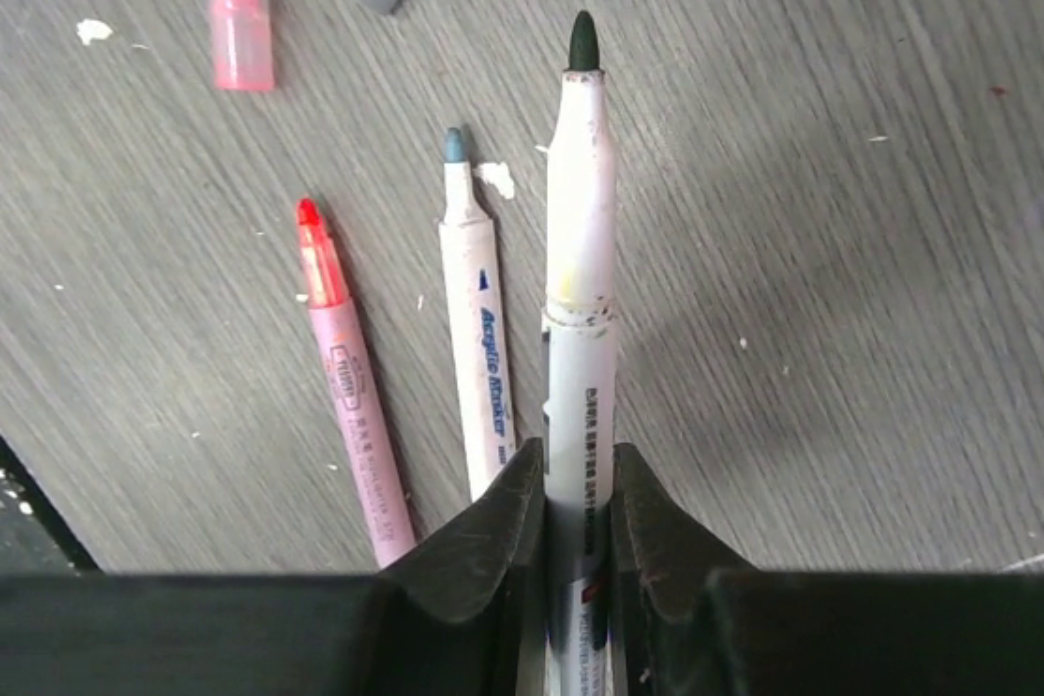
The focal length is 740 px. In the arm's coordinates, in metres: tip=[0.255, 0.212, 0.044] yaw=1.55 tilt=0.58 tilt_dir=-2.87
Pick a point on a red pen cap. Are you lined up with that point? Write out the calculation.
Red pen cap: at (248, 32)
Spot straight below the gripper: (606, 397)
Error right in the image ≈ -0.079 m
Error up in the image ≈ 0.083 m
Image right, in the arm's axes = (cos(yaw), sin(yaw)) = (cos(1.55), sin(1.55)) = (0.021, 1.000)
Image up, in the arm's axes = (-sin(yaw), cos(yaw)) = (-1.000, 0.021)
Move = error right × image right + error up × image up = -0.079 × (0.021, 1.000) + 0.083 × (-1.000, 0.021) = (-0.085, -0.077) m
New position = tip + move = (0.255, 0.212) + (-0.085, -0.077) = (0.170, 0.135) m
Length of the move = √((-0.085)² + (-0.077)²) = 0.115 m
Lined up (within 0.02 m)? 0.115 ≥ 0.02, so no
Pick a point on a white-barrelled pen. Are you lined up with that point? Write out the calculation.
White-barrelled pen: at (469, 233)
Spot straight below the gripper: (606, 397)
Error right in the image ≈ -0.030 m
Error up in the image ≈ 0.040 m
Image right, in the arm's axes = (cos(yaw), sin(yaw)) = (cos(1.55), sin(1.55)) = (0.021, 1.000)
Image up, in the arm's axes = (-sin(yaw), cos(yaw)) = (-1.000, 0.021)
Move = error right × image right + error up × image up = -0.030 × (0.021, 1.000) + 0.040 × (-1.000, 0.021) = (-0.041, -0.029) m
New position = tip + move = (0.255, 0.212) + (-0.041, -0.029) = (0.214, 0.183) m
Length of the move = √((-0.041)² + (-0.029)²) = 0.050 m
Lined up (within 0.02 m)? 0.050 ≥ 0.02, so no
